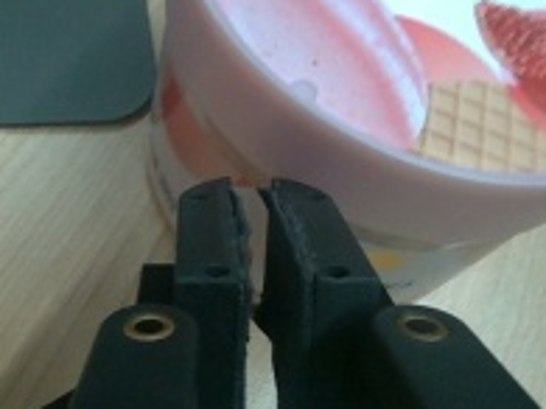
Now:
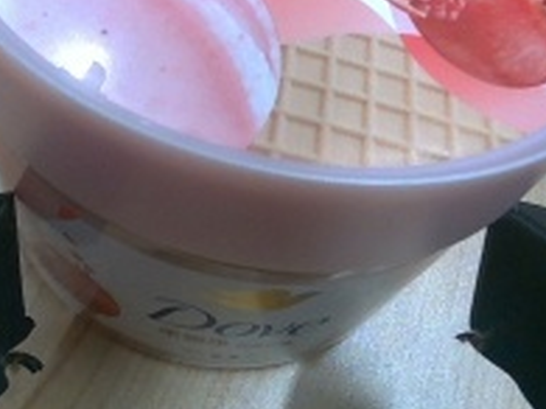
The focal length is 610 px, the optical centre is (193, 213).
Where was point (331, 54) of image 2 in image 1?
[460, 93]
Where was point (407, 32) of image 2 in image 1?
[510, 83]
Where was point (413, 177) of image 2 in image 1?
[512, 180]
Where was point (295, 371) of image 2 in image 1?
hidden
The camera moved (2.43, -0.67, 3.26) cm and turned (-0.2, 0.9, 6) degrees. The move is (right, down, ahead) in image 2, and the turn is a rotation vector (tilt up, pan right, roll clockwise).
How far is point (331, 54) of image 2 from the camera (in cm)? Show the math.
Match in image 1: (460, 93)
Lens distortion: small
With the camera's turn undone = (460, 93) rotated by (0.2, -0.9, -6) degrees = (435, 65)
Disparity in x = 435 - 331 = 104 px
Pixels from centre = 435 - 193 = 242 px
Depth = (focal length * move right - pixels from centre * move ahead) / disparity = (610 * 2.43 - 242 * 3.26) / 104 = (1482.3 - 788.92) / 104 = 693.38 / 104 = 6.7 cm
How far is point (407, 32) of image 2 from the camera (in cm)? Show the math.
Match in image 1: (510, 83)
Lens distortion: small
With the camera's turn undone = (510, 83) rotated by (0.2, -0.9, -6) degrees = (483, 50)
Disparity in x = 483 - 407 = 76 px
Pixels from centre = 483 - 193 = 290 px
Depth = (focal length * move right - pixels from centre * move ahead) / disparity = (610 * 2.43 - 290 * 3.26) / 76 = (1482.3 - 945.4) / 76 = 536.9 / 76 = 7.1 cm
